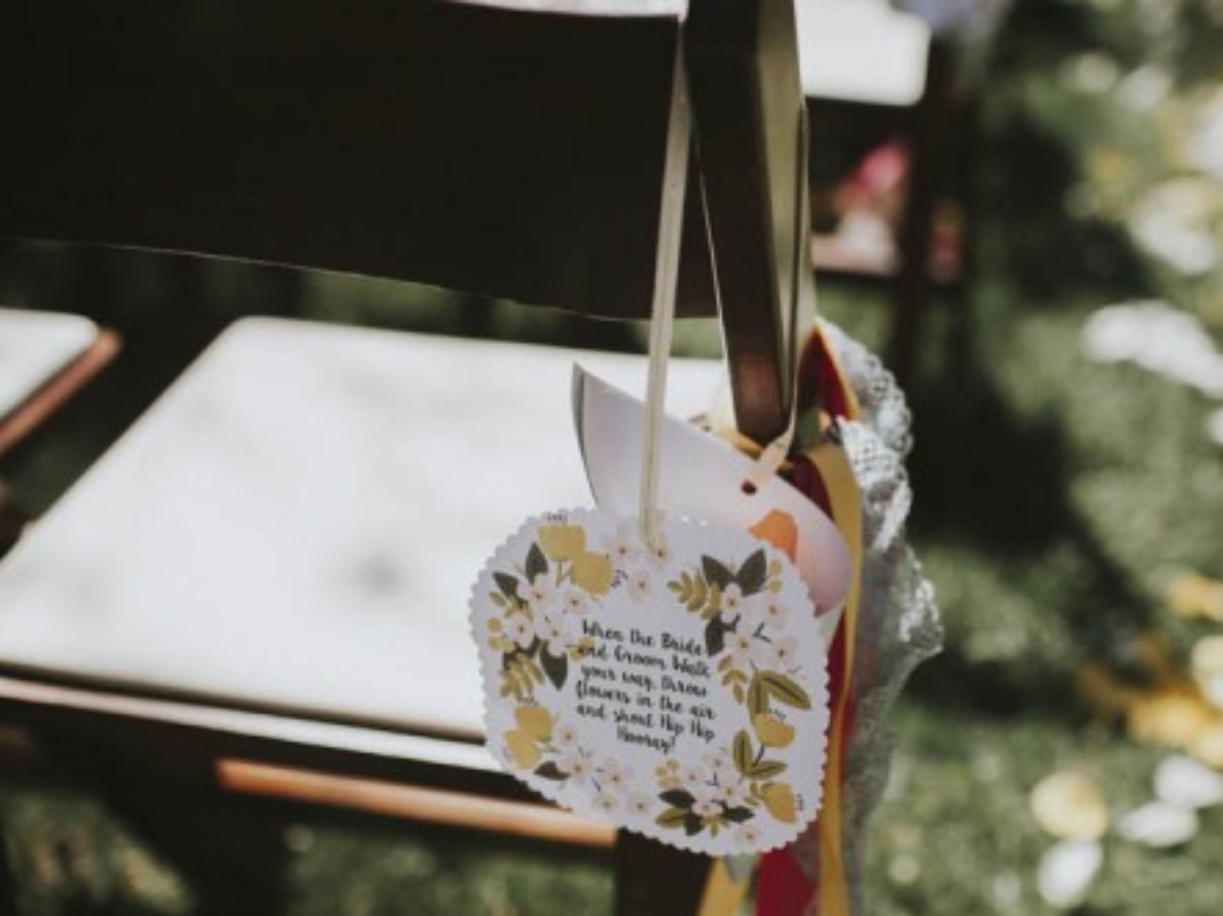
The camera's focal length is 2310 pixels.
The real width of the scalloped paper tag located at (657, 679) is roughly 11.8 centimetres.
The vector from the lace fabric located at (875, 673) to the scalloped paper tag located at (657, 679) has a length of 16.1 centimetres.
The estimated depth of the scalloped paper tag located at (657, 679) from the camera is 83.2 centimetres.
